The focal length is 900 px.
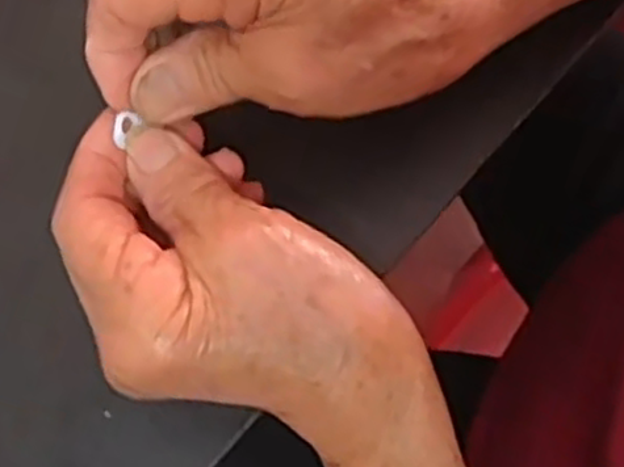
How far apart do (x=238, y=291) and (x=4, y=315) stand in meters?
0.112

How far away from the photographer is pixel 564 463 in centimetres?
42.4

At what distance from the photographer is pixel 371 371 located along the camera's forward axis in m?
0.245

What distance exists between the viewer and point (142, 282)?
22.8cm

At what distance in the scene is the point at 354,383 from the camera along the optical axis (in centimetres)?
24.3

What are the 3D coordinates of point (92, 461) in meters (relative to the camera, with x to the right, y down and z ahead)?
(-0.072, 0.074, 0.290)

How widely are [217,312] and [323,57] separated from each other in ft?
0.239

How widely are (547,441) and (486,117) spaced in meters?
0.183

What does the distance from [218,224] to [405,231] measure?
0.304 ft

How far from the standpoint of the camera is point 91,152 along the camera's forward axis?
0.844ft

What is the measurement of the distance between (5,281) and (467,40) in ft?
0.564

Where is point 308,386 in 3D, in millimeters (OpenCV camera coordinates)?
(-2, 39, 241)

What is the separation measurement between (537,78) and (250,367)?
6.07 inches

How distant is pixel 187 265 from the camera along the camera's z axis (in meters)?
0.236

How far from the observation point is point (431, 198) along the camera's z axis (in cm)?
31.7

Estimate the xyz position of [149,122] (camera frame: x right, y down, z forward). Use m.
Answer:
(-0.050, -0.034, 0.267)

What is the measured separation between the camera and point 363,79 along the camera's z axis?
247 millimetres

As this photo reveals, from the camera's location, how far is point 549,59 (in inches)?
12.64
